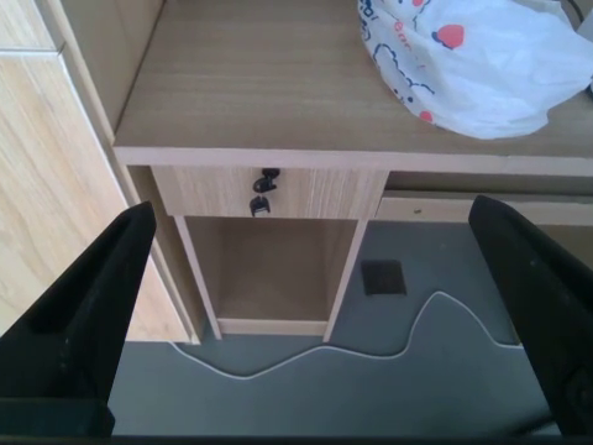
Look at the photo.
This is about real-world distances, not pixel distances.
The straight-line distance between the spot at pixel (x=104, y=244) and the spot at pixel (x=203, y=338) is 957 mm.
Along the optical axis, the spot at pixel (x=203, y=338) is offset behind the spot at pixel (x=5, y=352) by 924 mm.
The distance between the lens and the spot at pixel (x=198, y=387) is 932 mm.
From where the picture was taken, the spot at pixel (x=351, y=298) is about 1085 mm away.
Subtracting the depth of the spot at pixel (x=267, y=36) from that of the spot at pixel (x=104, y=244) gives -476 mm.
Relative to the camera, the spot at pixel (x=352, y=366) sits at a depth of 993 mm.
